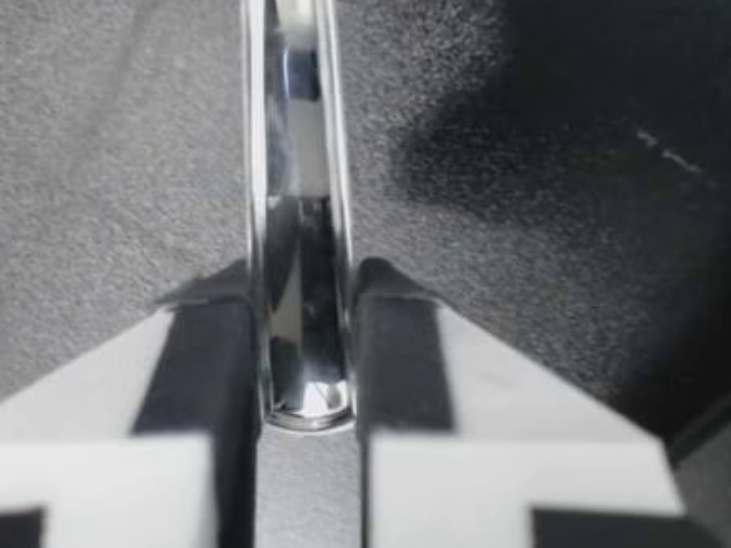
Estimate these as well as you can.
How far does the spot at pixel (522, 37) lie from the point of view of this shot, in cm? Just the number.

15.9

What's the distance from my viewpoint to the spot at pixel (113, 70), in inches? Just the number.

6.9

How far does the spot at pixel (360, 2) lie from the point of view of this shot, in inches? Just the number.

6.4

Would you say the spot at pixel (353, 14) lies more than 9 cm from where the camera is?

Yes.

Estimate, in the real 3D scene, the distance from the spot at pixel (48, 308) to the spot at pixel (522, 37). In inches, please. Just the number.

4.1

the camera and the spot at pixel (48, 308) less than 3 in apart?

No.

